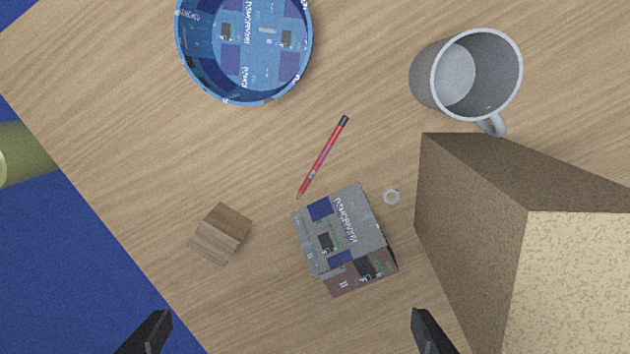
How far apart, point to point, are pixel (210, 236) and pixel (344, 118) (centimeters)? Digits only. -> 21
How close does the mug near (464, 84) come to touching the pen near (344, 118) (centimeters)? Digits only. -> 8
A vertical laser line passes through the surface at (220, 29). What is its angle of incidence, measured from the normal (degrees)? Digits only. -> 0
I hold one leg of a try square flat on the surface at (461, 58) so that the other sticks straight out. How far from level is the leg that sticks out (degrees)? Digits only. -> 90
